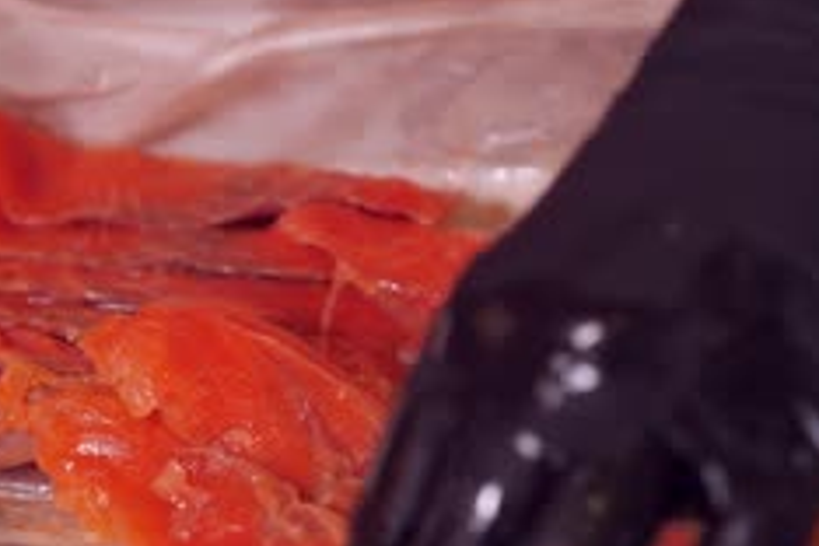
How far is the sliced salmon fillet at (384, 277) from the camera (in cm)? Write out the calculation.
Endpoints: (291, 207), (448, 296)
Physical size ≈ 3.8 cm
Size in pixels = sqrt((448 - 291)^2 + (296 - 207)^2) = 180 px
Focal length ≈ 4690 px
Depth = focal length * physical size / size in pixels = 4690 * 3.8 / 180 = 99.0 cm
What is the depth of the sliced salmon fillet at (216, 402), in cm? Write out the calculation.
Endpoints: (87, 331), (373, 459)
Physical size ≈ 6.3 cm
Size in pixels = sqrt((373 - 87)^2 + (459 - 331)^2) = 313 px
Depth = focal length * physical size / size in pixels = 4690 * 6.3 / 313 = 94.4 cm
